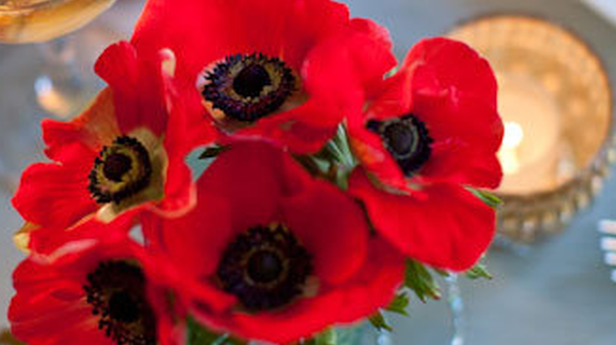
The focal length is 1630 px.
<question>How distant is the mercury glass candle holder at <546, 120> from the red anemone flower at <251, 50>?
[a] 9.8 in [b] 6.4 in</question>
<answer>b</answer>
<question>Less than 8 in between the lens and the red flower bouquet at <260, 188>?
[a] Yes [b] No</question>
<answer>b</answer>
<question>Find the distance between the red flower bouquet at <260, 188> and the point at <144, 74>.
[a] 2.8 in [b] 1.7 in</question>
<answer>b</answer>
